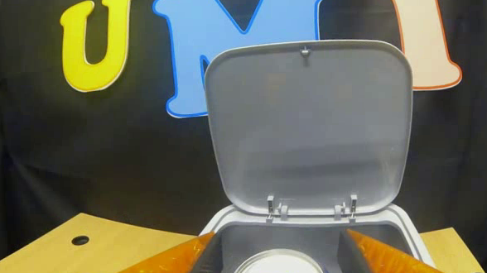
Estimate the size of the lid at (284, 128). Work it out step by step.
Physical size ≈ 19.8 cm
Endpoints: (210, 128), (409, 128)
Size in pixels = 409 − 210 = 199 px
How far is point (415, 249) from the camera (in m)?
0.193
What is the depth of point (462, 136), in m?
0.467
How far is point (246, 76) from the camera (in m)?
0.235
